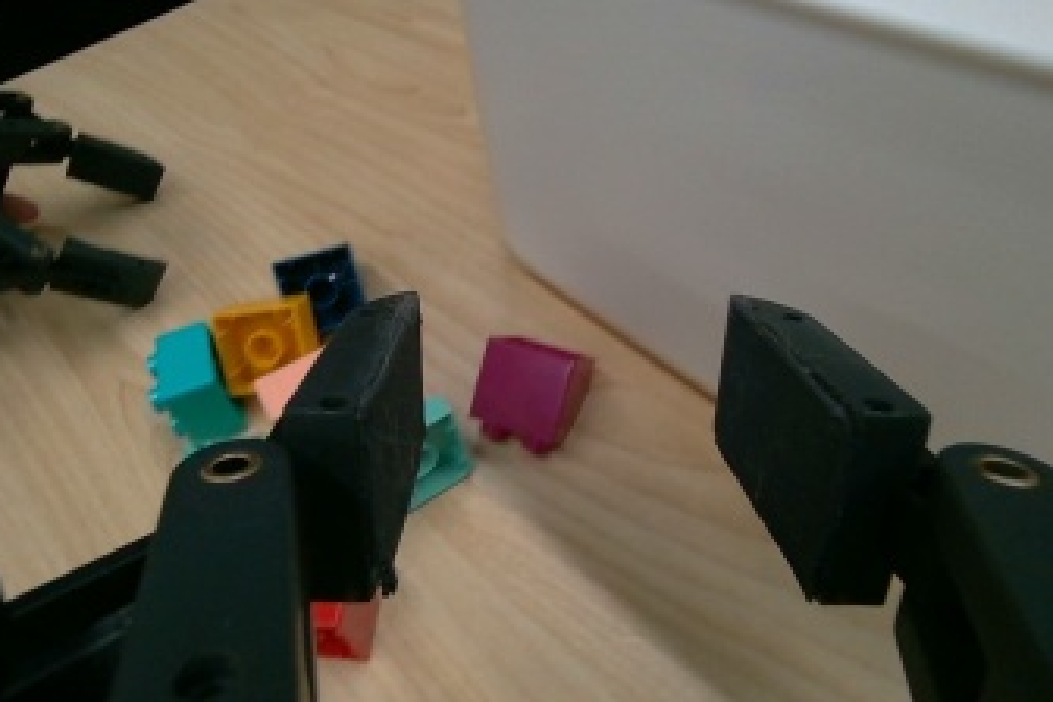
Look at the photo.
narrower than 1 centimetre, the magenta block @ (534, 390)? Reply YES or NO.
NO.
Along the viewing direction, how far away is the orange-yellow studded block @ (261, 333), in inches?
About 9.8 inches.
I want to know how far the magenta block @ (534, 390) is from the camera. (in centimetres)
About 22.5 centimetres.
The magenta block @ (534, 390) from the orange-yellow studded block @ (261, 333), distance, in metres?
About 0.103 metres.
